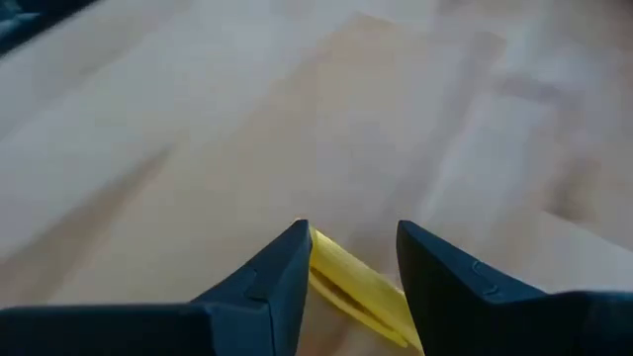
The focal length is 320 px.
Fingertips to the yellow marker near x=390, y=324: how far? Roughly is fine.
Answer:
0.03 m
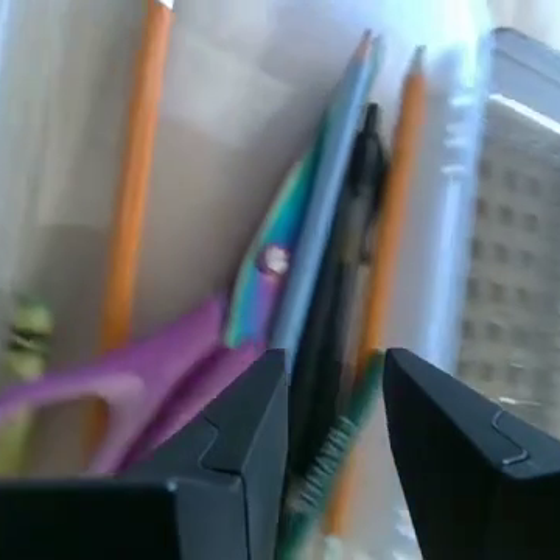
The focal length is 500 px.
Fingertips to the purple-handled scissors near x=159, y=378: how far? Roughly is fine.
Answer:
0.05 m
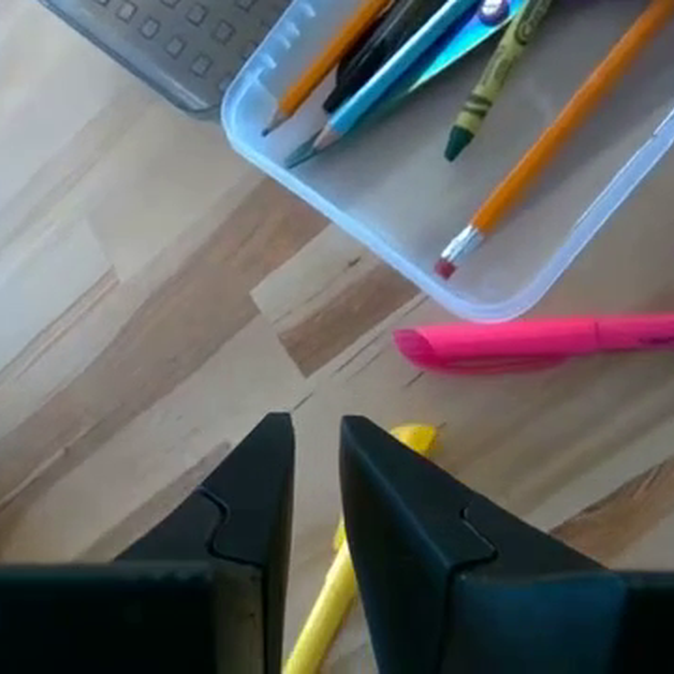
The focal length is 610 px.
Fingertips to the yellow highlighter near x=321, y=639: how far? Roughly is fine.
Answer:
0.13 m
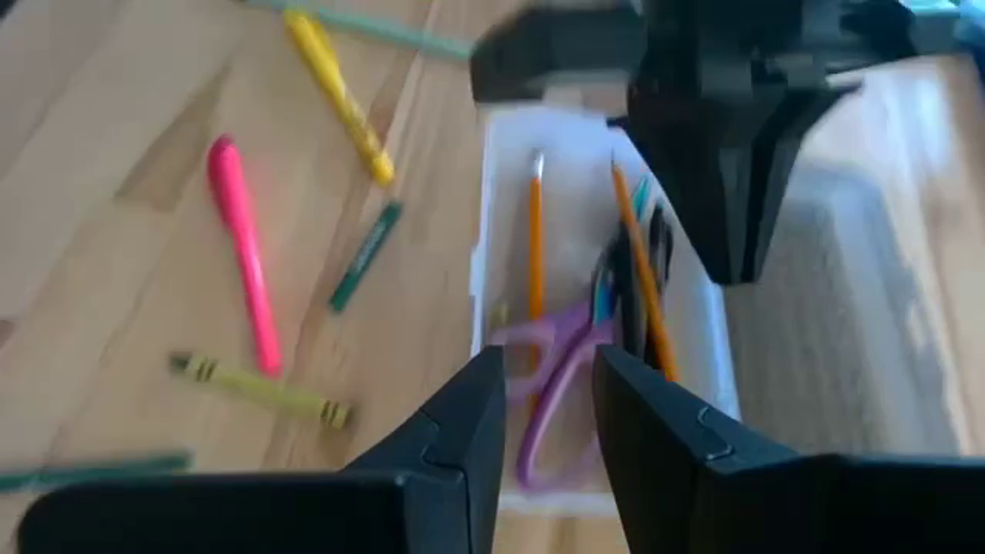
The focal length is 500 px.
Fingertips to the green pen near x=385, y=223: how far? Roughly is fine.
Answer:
0.19 m
